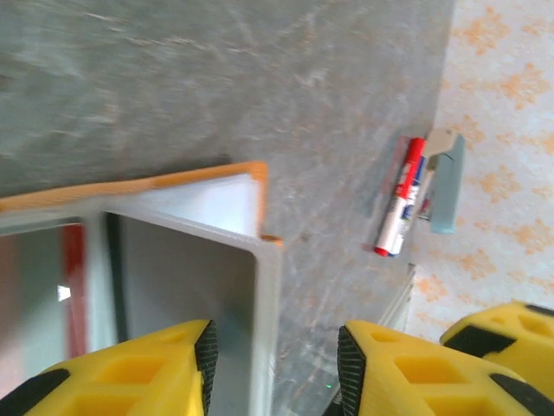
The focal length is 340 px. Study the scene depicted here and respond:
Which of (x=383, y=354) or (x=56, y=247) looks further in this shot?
(x=56, y=247)

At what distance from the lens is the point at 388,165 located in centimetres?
35.2

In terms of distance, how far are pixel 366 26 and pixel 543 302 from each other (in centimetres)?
51.4

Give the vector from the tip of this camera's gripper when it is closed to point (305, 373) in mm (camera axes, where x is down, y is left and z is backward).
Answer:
(108, -28, -201)

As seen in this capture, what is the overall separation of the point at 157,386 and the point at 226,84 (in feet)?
0.384

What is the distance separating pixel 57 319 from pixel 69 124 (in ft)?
0.184

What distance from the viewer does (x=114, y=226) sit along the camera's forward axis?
0.340 feet

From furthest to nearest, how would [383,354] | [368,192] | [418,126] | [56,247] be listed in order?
[418,126], [368,192], [56,247], [383,354]

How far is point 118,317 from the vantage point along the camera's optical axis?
108 mm

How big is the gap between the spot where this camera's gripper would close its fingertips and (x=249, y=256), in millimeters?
25

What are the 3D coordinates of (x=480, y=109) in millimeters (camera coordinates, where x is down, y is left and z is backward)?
(-141, -297, -481)

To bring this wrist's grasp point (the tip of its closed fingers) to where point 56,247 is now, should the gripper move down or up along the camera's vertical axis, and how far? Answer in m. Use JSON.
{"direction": "up", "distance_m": 0.024}

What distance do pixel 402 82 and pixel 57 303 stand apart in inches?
13.21

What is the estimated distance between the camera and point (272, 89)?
16.7cm

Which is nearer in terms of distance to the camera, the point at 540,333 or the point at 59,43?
the point at 59,43

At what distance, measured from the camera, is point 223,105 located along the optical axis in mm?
143

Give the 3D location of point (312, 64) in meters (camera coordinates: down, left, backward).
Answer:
(-0.081, -0.023, -0.191)

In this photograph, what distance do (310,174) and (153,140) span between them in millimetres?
119

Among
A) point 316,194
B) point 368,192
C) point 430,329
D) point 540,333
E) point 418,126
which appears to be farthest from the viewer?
point 430,329

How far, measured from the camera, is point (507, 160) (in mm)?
482

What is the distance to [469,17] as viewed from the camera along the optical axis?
45.7 cm

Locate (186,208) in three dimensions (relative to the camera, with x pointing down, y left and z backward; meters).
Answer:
(0.000, 0.032, -0.128)

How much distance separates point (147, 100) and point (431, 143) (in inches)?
16.85

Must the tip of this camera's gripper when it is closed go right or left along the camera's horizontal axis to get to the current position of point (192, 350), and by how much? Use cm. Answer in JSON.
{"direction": "left", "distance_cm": 1.9}

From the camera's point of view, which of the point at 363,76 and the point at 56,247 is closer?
the point at 56,247

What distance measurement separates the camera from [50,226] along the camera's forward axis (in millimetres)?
91

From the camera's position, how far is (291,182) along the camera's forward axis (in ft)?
0.663
